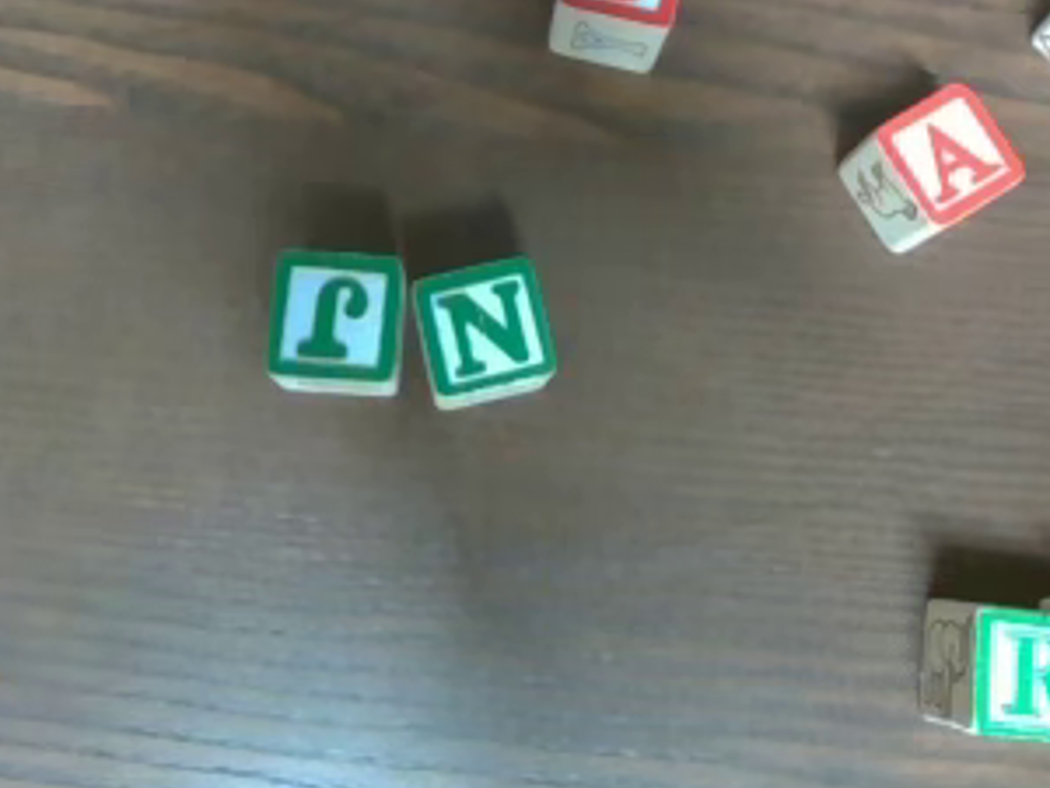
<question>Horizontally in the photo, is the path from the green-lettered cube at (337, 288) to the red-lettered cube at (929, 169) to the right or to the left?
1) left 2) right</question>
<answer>2)</answer>
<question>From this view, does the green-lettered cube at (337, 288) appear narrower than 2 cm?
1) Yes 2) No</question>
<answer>2)</answer>
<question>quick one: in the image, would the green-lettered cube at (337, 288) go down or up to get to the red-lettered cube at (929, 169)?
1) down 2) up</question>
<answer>2)</answer>
